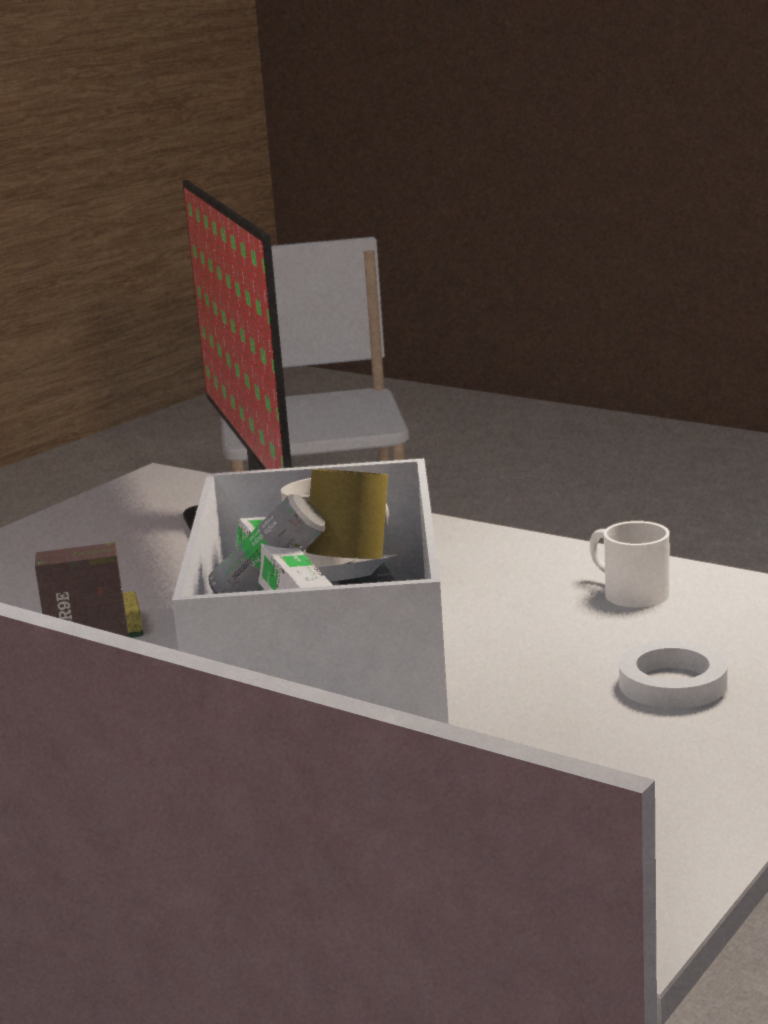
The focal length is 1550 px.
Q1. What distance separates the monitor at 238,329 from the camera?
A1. 6.6 feet

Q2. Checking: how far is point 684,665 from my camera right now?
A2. 5.4 feet

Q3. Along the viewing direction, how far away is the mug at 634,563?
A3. 5.9 feet

